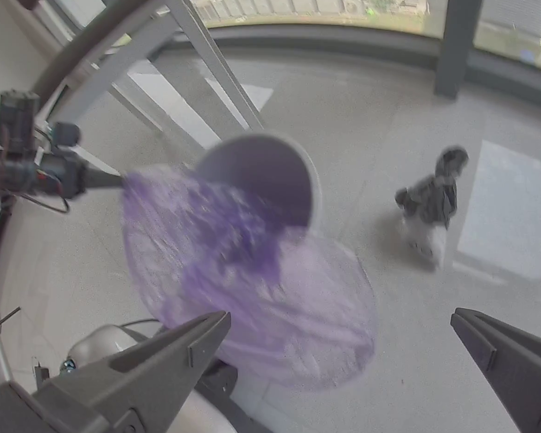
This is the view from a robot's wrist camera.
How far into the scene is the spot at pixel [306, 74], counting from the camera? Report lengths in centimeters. 65.1 cm.
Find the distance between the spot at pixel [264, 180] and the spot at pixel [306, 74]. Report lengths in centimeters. 44.5 cm.
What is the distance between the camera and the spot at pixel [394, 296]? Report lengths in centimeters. 38.7 cm.
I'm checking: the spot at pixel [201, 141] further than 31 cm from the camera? Yes.
